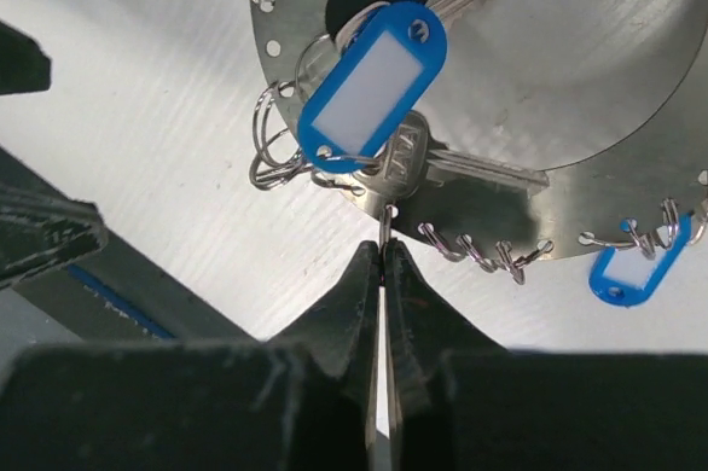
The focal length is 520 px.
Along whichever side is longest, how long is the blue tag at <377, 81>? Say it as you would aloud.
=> two inches
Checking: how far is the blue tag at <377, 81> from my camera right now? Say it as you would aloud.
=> five inches
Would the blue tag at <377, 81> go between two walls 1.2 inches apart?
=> yes
